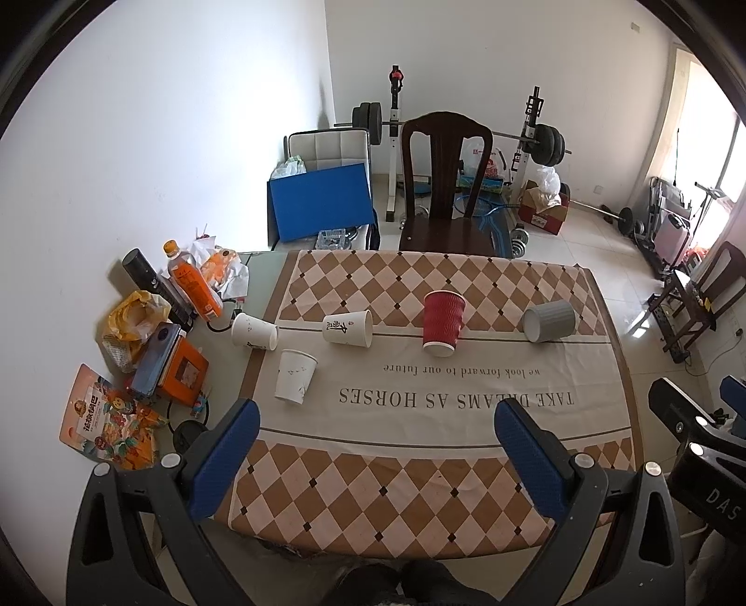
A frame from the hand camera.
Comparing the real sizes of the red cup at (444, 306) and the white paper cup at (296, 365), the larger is the red cup.
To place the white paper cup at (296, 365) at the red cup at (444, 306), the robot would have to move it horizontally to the right in the image.
